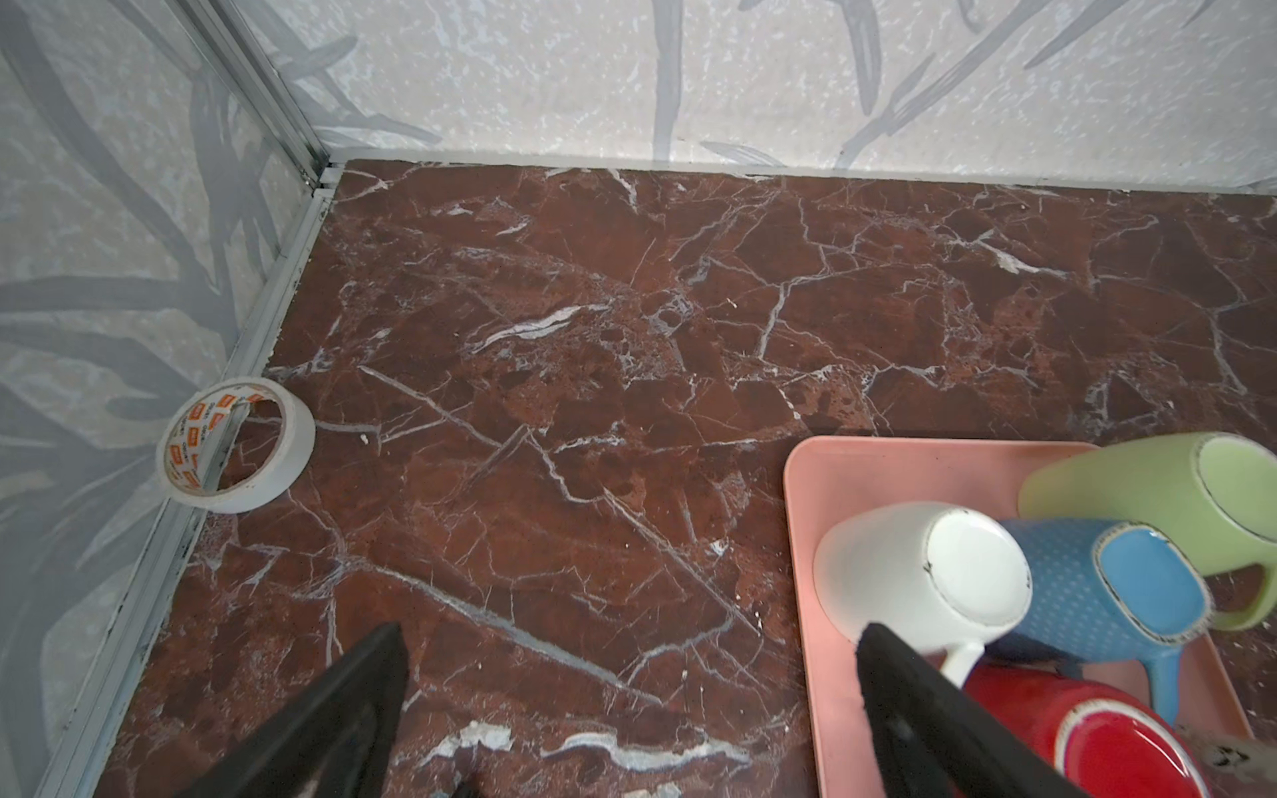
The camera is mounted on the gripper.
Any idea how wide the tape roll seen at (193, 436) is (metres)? ~0.096 m
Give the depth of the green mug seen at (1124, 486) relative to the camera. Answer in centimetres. ~27.2 cm
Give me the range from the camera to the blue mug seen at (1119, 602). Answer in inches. ~8.4 in
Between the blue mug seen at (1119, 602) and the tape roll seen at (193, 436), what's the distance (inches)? ~22.7 in
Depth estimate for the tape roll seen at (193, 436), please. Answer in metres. ~0.333 m
